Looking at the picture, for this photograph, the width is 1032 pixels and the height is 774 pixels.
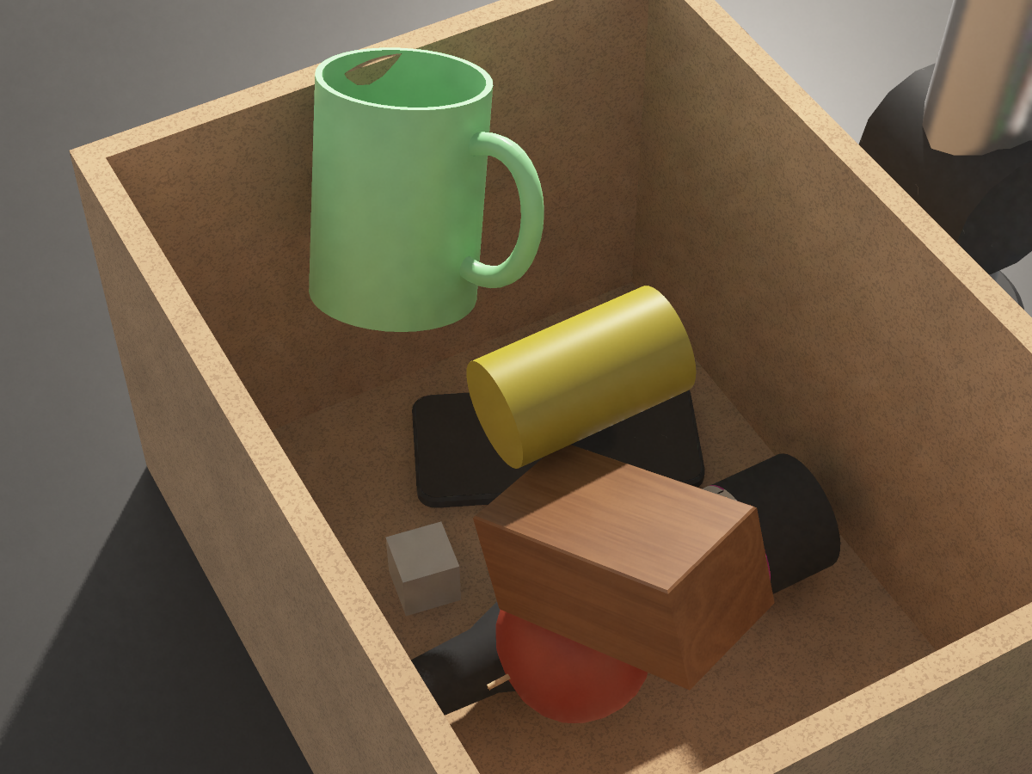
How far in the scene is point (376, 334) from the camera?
987mm

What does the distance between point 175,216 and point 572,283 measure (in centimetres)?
26.0

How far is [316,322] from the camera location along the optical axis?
0.957m

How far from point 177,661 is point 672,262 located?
331mm

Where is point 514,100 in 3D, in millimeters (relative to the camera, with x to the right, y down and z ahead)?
(-1, -139, 919)

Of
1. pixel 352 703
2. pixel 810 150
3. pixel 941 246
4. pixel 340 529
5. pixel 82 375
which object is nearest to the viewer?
pixel 352 703

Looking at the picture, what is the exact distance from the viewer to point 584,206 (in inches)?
39.39

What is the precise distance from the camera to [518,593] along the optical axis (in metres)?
0.773

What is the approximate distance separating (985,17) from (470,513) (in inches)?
13.63

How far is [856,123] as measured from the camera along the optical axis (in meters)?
1.158

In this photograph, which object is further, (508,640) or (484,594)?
(484,594)

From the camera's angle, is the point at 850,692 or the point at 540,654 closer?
the point at 540,654

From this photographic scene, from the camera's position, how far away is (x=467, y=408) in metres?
0.996

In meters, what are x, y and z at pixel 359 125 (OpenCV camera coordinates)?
(-0.067, -0.111, 0.803)

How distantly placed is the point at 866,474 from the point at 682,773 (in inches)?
6.57

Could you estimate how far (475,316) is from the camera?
1017 mm

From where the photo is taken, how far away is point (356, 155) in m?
0.810
